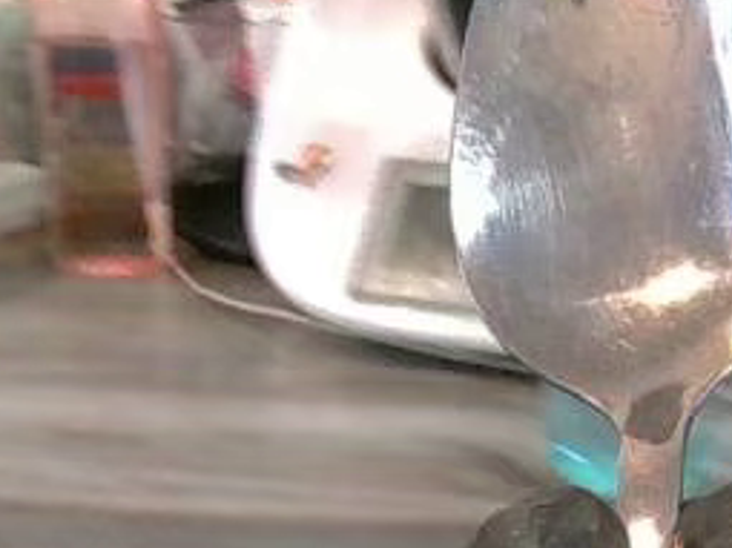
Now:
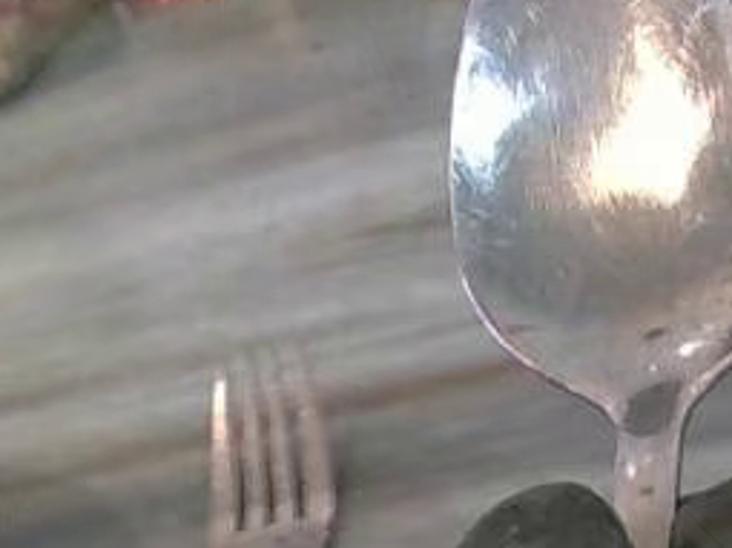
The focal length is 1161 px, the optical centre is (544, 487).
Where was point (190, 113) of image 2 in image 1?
[25, 345]
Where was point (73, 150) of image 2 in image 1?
out of view
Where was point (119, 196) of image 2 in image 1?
out of view
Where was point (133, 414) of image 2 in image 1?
out of view
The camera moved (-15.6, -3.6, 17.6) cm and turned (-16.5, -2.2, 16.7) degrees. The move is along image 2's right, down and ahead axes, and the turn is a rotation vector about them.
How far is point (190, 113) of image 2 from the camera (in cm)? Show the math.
Match in image 1: (25, 345)
Lens distortion: small
Corrected for the turn = (25, 345) rotated by (16.5, 2.2, -16.7) degrees = (-21, 156)
Parallax in x = -21 - 190 = -211 px
Pixels from centre = -21 - 544 = -565 px
Depth = (focal length × move right - pixels from centre × move ahead) / parallax = (1161 × (-15.6) - (-565) × 17.6) / (-211) = (-18111.6 - (-9944)) / (-211) = -8167.6 / (-211) = 38.7 cm
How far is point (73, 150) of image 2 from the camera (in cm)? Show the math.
Match in image 1: out of view, so can't triangulate
Depth by eye ≈ 37.5 cm
